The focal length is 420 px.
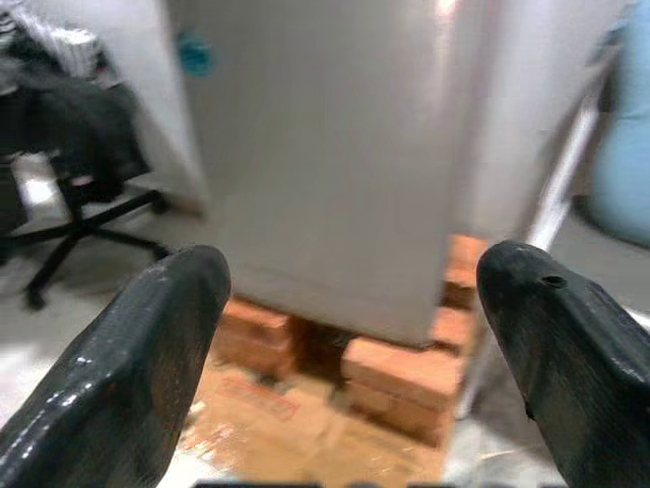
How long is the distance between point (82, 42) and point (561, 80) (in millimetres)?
1225

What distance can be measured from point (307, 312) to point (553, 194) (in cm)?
53.2

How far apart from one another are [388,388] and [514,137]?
612 mm

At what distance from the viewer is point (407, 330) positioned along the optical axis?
0.77 m

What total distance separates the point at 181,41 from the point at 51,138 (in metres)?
0.57

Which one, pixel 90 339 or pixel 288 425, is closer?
pixel 90 339

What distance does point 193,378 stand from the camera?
0.269ft

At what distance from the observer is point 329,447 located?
83.6 centimetres

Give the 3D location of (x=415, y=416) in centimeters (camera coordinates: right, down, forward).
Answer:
(17.5, 33.4, 80.2)

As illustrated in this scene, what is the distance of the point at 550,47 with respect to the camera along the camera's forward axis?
0.81 meters

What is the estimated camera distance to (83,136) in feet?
3.18

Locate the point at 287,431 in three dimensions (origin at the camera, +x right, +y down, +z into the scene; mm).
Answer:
(-81, 393, 867)

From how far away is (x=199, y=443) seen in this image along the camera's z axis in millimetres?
851

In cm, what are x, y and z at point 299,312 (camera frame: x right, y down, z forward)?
(-5.5, 13.7, 84.0)

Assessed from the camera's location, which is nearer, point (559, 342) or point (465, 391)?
point (559, 342)

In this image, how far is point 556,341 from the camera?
0.07 meters

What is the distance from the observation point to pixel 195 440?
0.85 meters

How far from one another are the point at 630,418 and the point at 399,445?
877mm

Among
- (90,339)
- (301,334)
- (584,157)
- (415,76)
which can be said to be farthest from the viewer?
(301,334)

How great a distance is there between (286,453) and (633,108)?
34.98 inches

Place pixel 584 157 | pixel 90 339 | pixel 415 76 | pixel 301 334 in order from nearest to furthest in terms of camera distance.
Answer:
pixel 90 339
pixel 415 76
pixel 584 157
pixel 301 334

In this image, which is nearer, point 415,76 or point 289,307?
point 415,76

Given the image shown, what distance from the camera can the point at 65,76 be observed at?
108.1cm
